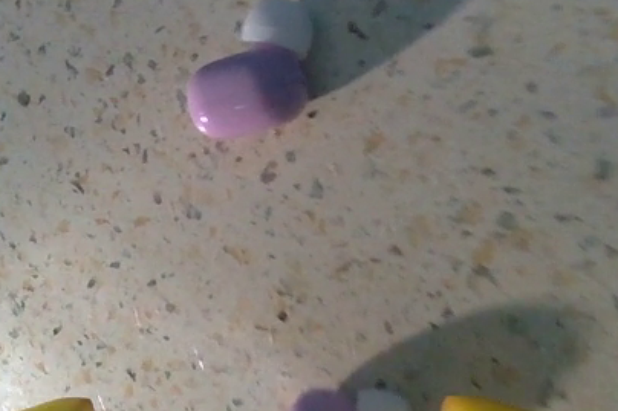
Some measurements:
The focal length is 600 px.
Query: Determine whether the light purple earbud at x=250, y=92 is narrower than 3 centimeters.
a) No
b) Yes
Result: b
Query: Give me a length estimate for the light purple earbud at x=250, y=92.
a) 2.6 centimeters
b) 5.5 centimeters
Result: a
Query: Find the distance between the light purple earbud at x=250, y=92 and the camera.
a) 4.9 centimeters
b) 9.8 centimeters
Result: b
